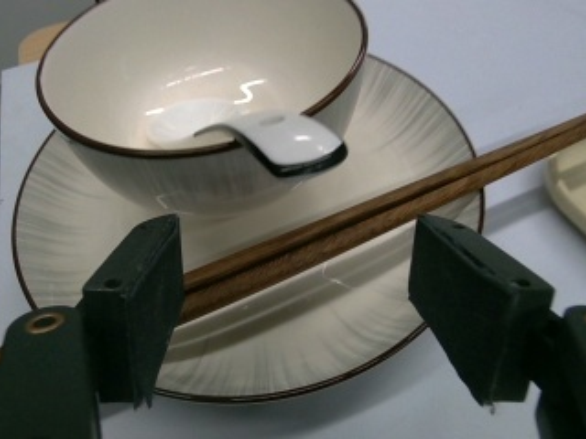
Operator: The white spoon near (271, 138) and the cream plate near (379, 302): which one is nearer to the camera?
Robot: The white spoon, by the look of it.
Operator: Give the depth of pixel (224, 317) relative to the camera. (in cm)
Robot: About 14.6 cm.
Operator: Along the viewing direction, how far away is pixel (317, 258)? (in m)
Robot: Pixel (317, 258) sits about 0.127 m away.
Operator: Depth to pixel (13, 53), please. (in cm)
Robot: It's about 106.4 cm away.
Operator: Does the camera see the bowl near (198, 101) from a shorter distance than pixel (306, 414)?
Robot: no
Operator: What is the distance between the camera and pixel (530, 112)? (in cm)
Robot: Estimated at 21.7 cm.
